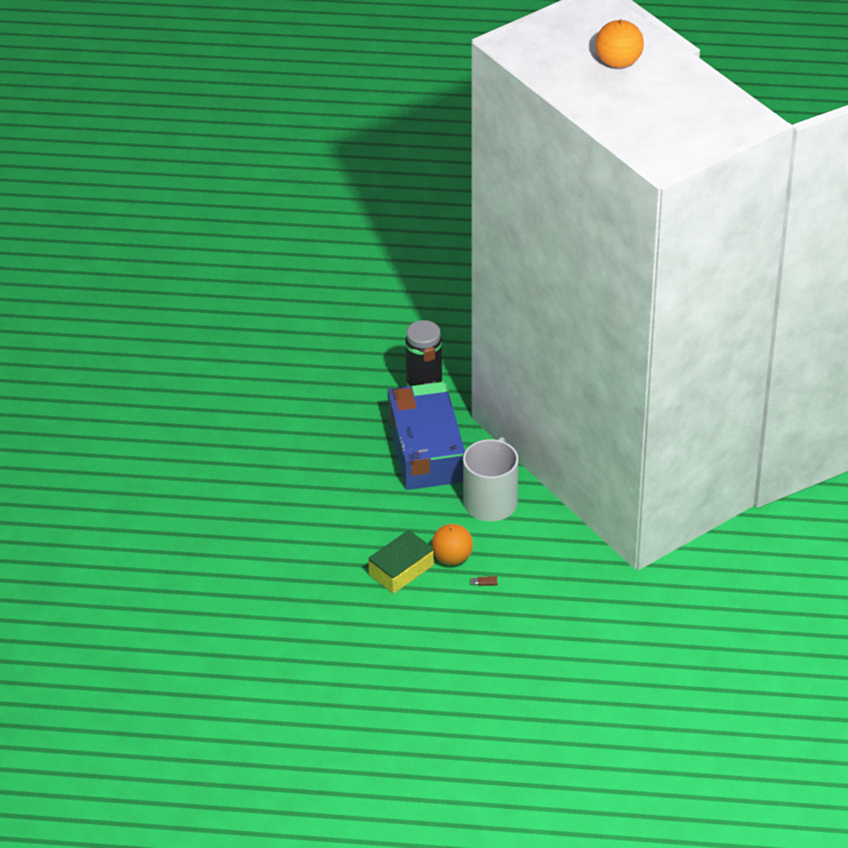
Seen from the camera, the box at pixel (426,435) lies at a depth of 4.29 meters.
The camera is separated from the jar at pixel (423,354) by 4.34 meters.
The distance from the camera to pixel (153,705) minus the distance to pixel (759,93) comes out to -1.08 meters.
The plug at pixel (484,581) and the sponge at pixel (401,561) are 0.13 meters apart.
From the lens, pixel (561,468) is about 4.22 meters away.
